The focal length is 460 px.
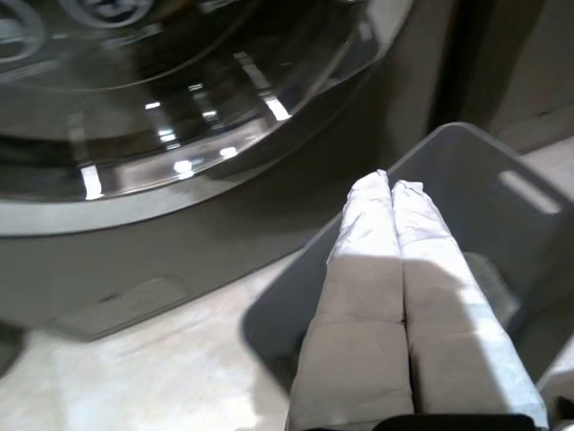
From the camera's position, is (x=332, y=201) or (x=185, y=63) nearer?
(x=185, y=63)

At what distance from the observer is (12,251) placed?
46.8cm

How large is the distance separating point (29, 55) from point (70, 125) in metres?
0.075

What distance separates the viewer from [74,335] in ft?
2.308

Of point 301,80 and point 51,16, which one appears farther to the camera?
point 301,80

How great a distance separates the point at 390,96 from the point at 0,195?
1.316 feet

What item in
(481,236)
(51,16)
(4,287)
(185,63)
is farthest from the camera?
(481,236)

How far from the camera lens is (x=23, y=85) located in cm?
35.1

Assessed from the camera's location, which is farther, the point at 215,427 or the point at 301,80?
the point at 215,427

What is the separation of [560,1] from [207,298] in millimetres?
656

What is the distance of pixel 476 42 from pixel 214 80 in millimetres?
347

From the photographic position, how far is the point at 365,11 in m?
0.392

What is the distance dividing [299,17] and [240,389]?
54.9 cm

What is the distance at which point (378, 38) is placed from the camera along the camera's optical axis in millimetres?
440

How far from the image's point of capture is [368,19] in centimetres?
40.5

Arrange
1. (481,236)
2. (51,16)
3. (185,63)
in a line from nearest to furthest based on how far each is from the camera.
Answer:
(51,16) → (185,63) → (481,236)

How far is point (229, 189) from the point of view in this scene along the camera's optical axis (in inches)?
21.26

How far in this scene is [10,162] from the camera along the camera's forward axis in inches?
15.88

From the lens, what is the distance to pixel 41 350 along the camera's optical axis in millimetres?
786

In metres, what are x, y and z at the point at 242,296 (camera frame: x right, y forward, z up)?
(-0.071, 0.794, -0.135)

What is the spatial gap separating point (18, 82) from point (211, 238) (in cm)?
31.1

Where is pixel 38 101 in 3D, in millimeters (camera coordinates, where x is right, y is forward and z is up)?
(-182, 367, 84)

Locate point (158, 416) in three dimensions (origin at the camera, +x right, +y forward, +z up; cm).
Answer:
(-18.8, 72.1, -30.1)
